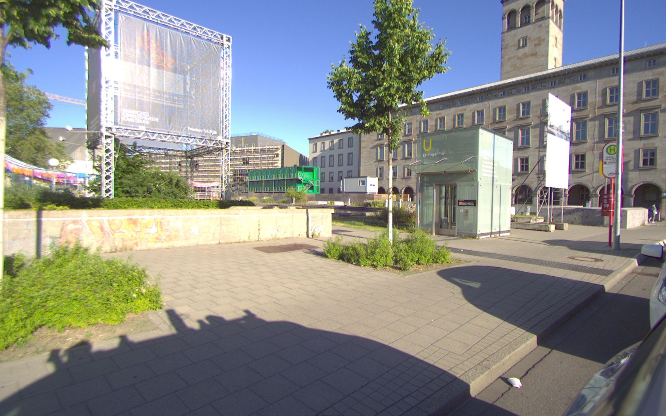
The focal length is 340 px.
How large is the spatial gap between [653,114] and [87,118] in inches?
2510

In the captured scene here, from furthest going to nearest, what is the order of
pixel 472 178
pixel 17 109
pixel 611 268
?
pixel 17 109, pixel 472 178, pixel 611 268

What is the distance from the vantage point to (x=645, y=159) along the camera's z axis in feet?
140

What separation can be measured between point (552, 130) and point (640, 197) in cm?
4120

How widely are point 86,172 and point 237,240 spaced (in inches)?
470

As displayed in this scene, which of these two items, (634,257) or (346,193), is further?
(346,193)

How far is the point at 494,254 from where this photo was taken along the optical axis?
8.92 meters

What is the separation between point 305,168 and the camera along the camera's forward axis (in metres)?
78.0

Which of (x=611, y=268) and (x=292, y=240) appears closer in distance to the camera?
(x=611, y=268)

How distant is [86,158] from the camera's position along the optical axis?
55.4ft

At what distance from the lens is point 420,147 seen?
15.2 metres

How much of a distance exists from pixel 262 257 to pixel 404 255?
3.07 metres

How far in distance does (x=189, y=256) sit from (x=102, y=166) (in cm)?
1047

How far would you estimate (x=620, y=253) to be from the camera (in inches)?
375

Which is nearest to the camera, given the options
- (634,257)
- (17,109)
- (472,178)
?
(634,257)

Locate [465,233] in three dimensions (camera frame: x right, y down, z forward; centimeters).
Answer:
(542, 112, 1365)

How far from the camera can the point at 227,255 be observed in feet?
25.0

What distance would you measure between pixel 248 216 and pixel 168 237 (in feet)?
7.36

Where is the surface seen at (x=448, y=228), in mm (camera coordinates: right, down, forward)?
(5105, 1011, 14668)

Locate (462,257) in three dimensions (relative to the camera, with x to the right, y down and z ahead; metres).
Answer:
(3.36, 1.29, 8.60)

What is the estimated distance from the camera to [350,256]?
7.59 m

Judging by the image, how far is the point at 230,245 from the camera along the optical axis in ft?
29.7

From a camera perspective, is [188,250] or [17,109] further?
[17,109]
